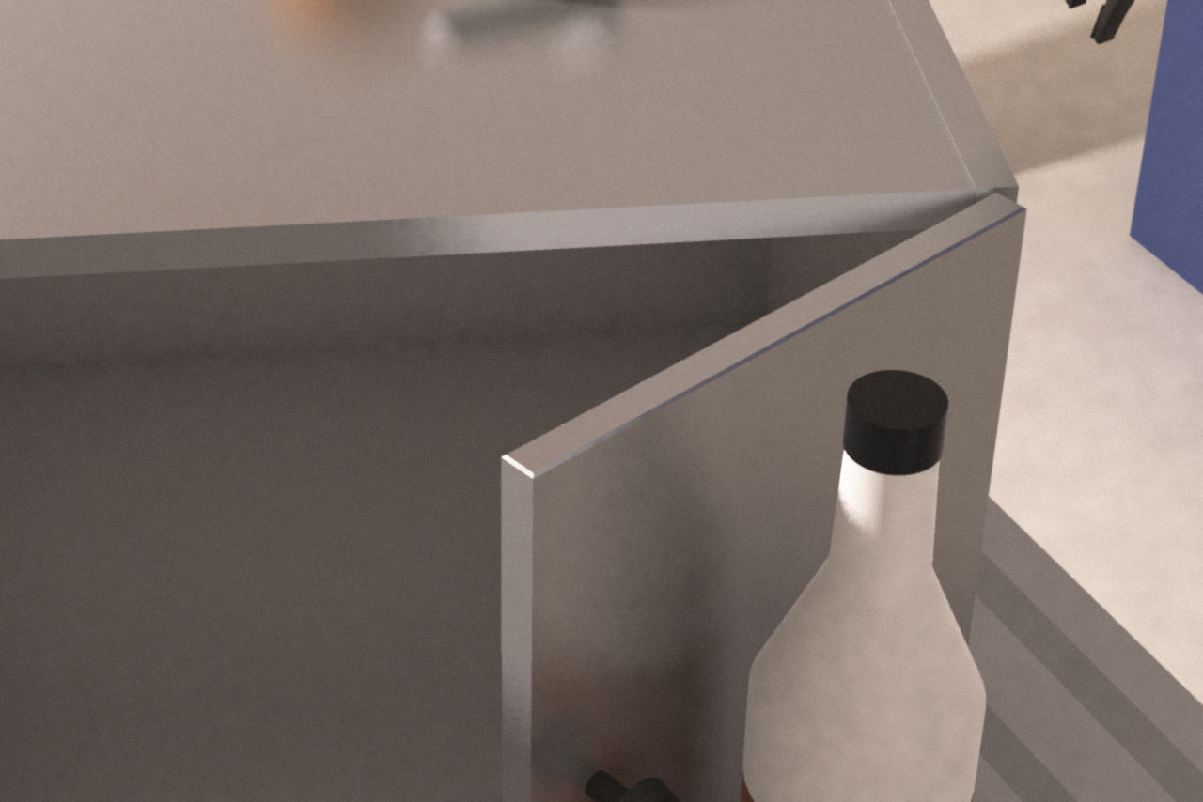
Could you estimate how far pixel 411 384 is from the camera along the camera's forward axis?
1.285m

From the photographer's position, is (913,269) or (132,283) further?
(132,283)

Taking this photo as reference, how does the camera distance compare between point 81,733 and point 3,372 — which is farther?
point 3,372

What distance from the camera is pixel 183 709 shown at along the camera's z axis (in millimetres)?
1098

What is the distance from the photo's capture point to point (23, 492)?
1.211 meters

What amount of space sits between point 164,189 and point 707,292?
17.88 inches

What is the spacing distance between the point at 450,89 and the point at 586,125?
0.179 feet

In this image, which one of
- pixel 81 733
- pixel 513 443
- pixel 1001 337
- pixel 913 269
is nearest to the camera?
pixel 913 269

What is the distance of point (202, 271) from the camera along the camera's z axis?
50.17 inches

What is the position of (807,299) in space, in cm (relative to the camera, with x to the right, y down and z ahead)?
(6.6, -3.3, 86.6)

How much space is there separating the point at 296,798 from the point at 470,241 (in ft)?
0.882

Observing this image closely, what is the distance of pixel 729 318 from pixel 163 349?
0.277m

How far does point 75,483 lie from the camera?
1218 millimetres

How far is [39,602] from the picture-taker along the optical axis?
3.775ft

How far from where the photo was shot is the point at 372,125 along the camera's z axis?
0.949 meters

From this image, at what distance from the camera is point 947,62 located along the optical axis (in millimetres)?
993

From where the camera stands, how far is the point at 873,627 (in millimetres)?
823

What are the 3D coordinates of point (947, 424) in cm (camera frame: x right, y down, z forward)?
(12.1, 0.8, 94.3)

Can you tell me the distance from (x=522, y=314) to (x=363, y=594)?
208mm

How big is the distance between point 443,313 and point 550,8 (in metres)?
0.309

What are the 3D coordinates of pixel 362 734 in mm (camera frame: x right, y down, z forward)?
(-97, 135, 1089)

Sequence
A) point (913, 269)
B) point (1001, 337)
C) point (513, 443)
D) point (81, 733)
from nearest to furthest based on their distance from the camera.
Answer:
point (913, 269)
point (1001, 337)
point (81, 733)
point (513, 443)

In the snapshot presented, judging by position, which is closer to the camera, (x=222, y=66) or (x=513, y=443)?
(x=222, y=66)
